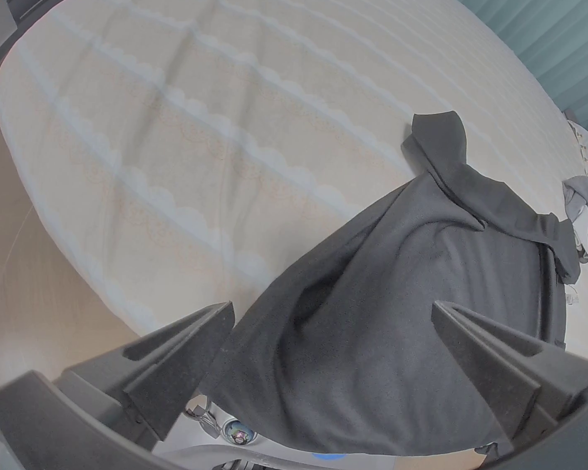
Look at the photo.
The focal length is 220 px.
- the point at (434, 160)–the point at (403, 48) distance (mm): 216
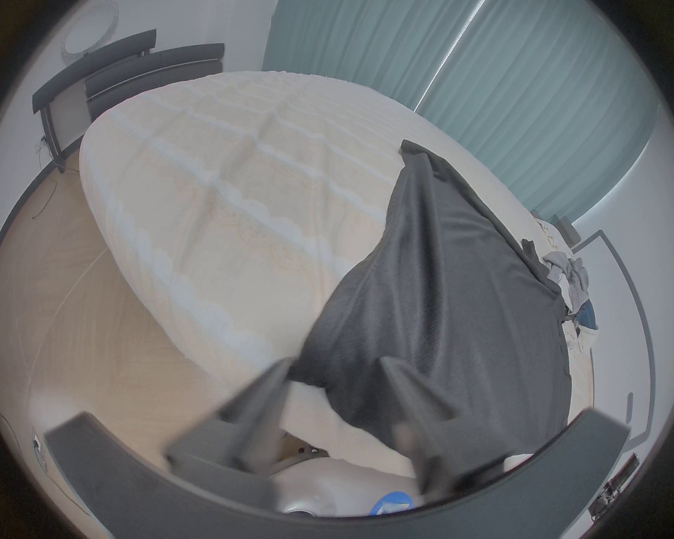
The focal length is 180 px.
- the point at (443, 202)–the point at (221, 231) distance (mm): 272
